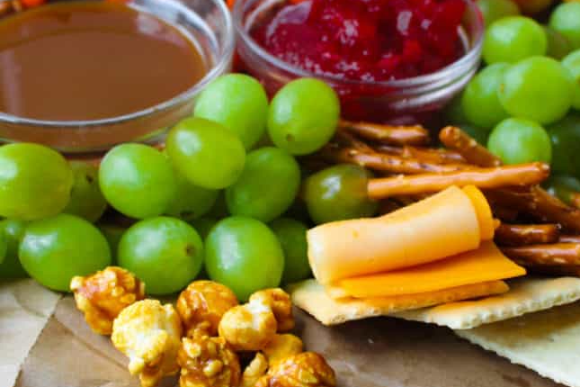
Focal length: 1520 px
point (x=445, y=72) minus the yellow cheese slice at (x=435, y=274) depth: 7 cm.
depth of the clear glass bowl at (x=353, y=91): 42 cm.
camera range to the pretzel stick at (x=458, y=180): 37 cm.
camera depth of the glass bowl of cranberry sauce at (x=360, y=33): 42 cm.
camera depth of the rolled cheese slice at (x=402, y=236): 35 cm.
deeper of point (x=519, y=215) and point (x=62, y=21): Point (x=62, y=21).
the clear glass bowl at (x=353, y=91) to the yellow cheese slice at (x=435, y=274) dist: 8 cm.
